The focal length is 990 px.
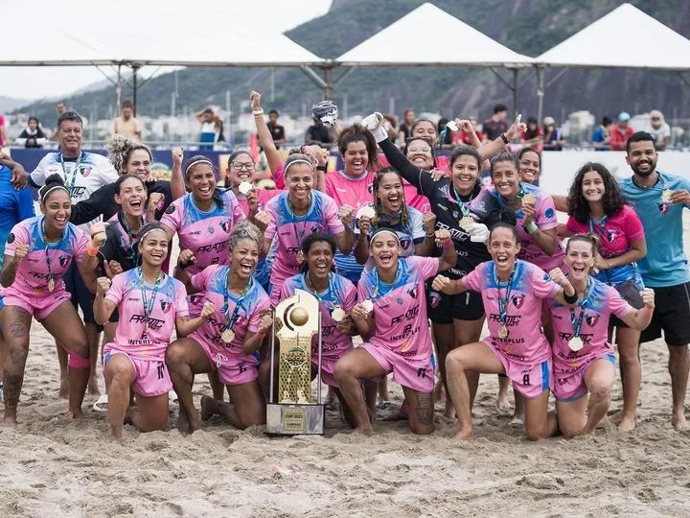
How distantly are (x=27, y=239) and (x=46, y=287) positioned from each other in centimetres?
35

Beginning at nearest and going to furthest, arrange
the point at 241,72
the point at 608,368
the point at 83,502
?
the point at 83,502, the point at 608,368, the point at 241,72

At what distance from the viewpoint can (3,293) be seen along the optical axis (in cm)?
629

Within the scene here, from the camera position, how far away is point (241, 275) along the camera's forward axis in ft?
20.0

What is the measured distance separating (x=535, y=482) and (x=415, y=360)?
1.39 metres

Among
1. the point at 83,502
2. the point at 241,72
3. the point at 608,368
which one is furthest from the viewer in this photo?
the point at 241,72

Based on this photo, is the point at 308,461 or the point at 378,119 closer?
the point at 308,461

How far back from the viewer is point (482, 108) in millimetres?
42906

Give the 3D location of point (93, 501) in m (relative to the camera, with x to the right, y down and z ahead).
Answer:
(-1.20, 1.16, 4.71)

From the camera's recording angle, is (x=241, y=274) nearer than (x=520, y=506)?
No

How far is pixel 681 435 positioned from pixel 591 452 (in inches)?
33.4

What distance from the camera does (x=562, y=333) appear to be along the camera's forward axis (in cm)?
604

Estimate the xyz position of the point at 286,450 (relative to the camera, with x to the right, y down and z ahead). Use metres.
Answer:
(-0.34, 1.10, 5.65)

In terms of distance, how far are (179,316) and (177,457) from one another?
36.4 inches

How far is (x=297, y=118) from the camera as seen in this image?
39750 mm

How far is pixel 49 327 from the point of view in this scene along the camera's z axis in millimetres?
6410

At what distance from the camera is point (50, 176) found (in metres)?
6.58

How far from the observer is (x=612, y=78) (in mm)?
40219

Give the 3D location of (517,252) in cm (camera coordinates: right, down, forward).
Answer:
(106, -4, 603)

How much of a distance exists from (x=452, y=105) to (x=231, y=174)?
39.1m

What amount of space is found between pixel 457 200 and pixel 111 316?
2379 millimetres

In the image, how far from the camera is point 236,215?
6566mm
